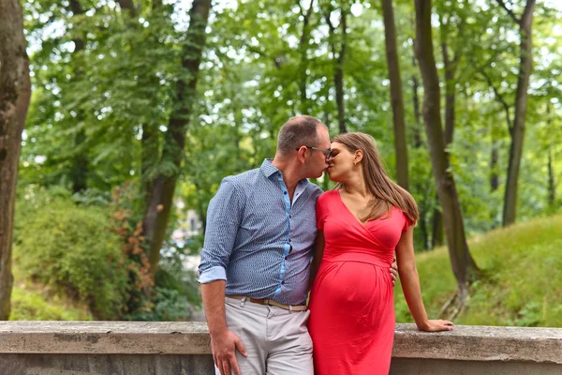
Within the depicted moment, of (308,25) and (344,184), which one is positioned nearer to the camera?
(344,184)

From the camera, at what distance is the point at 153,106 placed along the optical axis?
13078mm

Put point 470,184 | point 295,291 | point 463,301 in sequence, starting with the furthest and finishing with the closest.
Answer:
1. point 470,184
2. point 463,301
3. point 295,291

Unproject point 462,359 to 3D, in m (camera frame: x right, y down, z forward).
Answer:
(1.00, 0.95, 3.41)

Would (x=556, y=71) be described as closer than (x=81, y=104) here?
No

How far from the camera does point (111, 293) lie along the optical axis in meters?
12.0

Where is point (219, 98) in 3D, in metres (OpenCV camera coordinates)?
(-1.49, -2.16, 15.03)

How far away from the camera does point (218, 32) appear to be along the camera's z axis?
13773mm

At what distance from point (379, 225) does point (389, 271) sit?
27cm

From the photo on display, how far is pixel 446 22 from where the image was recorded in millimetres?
14320

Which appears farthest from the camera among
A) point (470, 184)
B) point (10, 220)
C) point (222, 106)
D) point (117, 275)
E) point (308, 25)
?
point (470, 184)

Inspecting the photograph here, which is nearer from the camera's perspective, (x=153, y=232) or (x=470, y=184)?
(x=153, y=232)

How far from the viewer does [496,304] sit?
1010 cm

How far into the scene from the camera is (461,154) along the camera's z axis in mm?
20219

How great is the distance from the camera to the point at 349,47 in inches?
729

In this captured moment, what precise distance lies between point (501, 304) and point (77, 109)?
10198 millimetres

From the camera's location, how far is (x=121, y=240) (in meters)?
13.5

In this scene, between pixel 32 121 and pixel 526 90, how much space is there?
12.8 meters

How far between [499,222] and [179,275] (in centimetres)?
1949

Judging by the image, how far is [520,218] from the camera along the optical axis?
93.4ft

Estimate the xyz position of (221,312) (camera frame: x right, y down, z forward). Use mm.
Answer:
(-280, 588, 2904)

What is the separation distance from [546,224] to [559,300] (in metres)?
3.89

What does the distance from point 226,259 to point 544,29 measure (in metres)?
21.8
